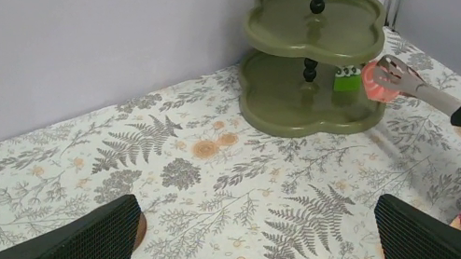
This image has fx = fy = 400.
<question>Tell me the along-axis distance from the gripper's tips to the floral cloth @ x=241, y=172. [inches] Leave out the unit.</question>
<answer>10.7</answer>
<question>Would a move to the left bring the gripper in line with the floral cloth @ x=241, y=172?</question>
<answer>yes</answer>
